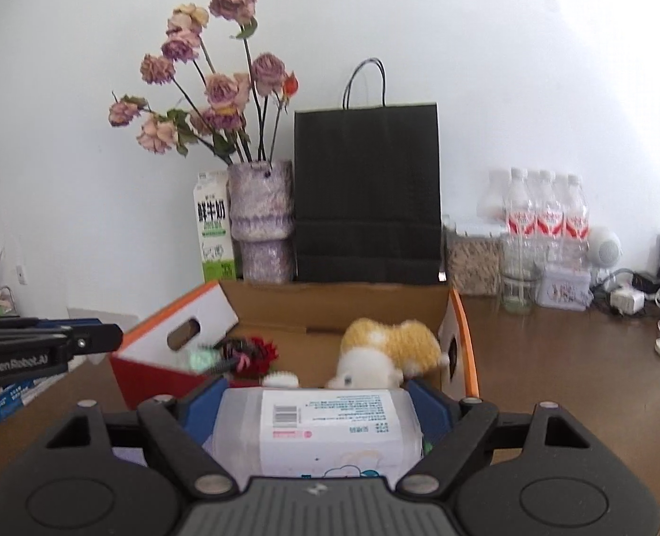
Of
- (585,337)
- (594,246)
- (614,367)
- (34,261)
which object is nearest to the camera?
(614,367)

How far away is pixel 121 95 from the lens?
0.77 meters

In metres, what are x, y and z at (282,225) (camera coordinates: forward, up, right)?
(0.645, 0.080, -0.088)

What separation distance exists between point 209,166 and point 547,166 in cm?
72.5

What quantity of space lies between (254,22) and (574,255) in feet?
2.22

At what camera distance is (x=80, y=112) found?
0.81 metres

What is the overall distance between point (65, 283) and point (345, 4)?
1242 millimetres

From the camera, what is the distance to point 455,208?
2.136ft

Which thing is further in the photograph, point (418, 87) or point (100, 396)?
point (418, 87)

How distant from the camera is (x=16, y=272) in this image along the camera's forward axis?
112.1 centimetres

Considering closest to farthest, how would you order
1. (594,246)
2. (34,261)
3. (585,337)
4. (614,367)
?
(614,367) → (585,337) → (594,246) → (34,261)

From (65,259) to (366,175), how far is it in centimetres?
108.0

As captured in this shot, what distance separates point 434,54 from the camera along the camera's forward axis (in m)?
0.57

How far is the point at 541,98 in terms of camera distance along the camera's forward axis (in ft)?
1.77

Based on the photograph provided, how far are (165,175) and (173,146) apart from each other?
0.25 metres

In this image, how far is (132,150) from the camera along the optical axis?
80.1 cm

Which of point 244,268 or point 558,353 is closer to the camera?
point 558,353

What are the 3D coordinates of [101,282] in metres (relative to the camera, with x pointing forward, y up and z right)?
(0.961, -0.034, -0.731)

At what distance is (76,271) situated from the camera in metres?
0.98

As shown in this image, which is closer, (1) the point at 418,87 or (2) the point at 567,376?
(2) the point at 567,376

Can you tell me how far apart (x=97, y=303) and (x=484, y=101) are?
123.1 cm

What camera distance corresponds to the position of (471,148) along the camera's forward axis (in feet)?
2.00

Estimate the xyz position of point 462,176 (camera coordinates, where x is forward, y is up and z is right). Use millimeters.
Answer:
(631, 180, 255)
